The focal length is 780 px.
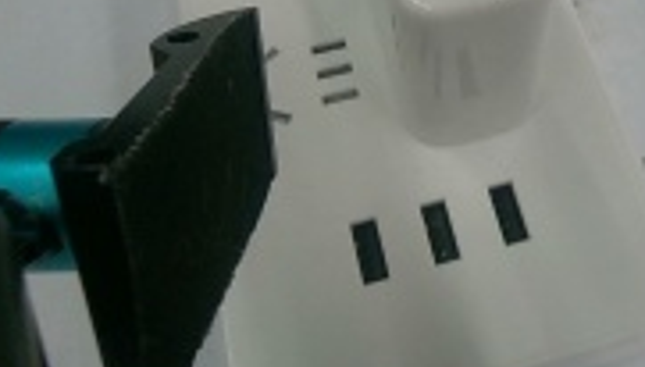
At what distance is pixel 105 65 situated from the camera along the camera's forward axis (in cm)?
21.2

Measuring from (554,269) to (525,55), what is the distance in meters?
0.042

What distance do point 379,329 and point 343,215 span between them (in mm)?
23

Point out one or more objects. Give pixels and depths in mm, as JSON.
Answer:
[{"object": "strip", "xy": [443, 251], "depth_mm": 149}]

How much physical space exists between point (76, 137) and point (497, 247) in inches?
3.34

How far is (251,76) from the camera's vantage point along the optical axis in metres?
0.111

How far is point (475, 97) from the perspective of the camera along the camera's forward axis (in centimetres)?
13.9

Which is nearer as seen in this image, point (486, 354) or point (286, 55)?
point (486, 354)

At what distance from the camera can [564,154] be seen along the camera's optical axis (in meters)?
0.152

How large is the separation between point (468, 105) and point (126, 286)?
8.0 cm

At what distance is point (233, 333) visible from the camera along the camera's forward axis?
0.492 feet

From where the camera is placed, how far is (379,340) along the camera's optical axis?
0.145 m

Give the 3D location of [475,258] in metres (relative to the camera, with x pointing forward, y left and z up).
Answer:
(0.148, -0.030, -0.014)

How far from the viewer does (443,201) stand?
0.153m

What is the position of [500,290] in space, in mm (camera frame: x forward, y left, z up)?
(145, -34, -20)

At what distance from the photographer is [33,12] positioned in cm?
22.2

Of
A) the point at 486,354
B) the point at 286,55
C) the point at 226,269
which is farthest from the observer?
the point at 286,55

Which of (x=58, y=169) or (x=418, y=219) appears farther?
(x=418, y=219)
